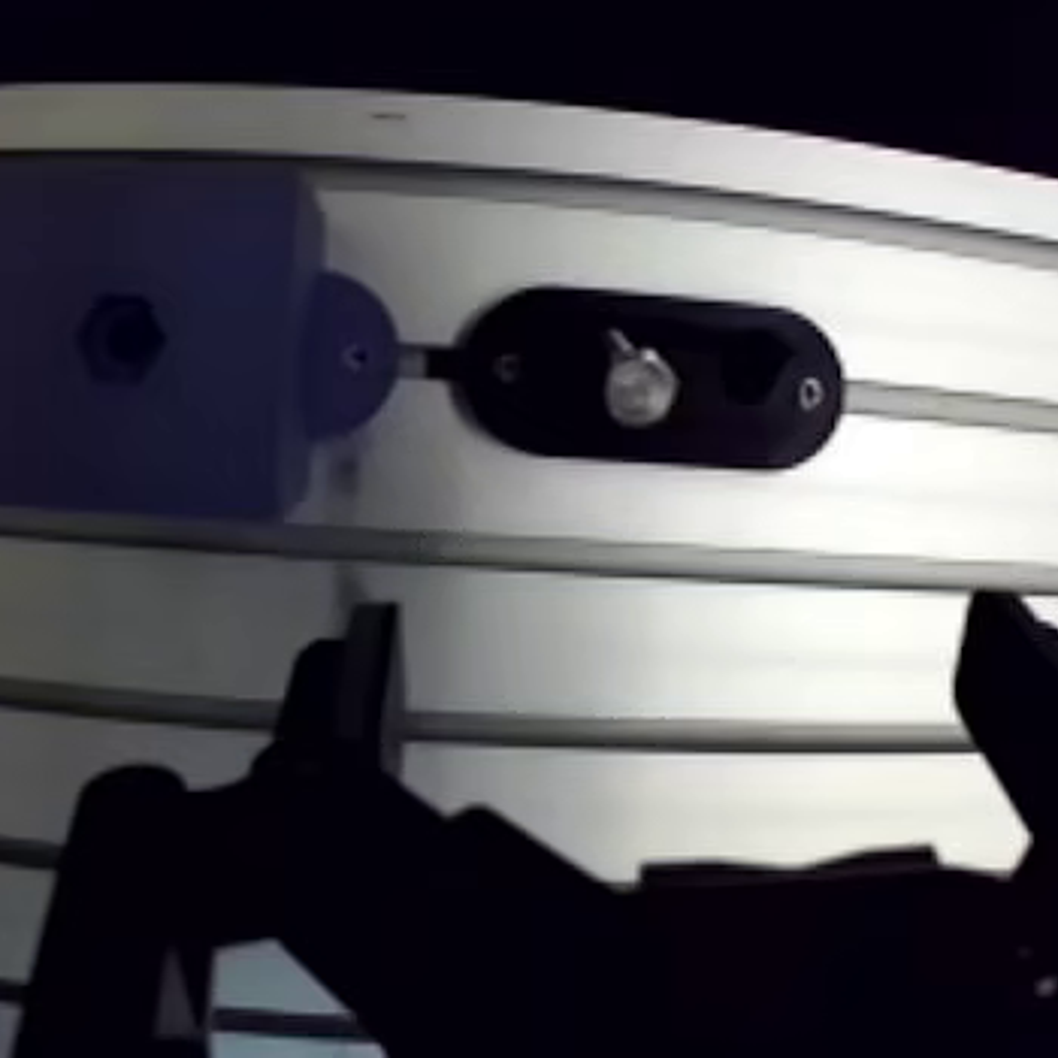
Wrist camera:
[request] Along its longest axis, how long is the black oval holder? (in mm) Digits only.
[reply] 107
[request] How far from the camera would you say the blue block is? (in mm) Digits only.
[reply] 238
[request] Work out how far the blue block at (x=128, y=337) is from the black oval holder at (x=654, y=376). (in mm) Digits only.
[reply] 118
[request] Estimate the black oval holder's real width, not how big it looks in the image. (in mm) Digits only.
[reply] 45
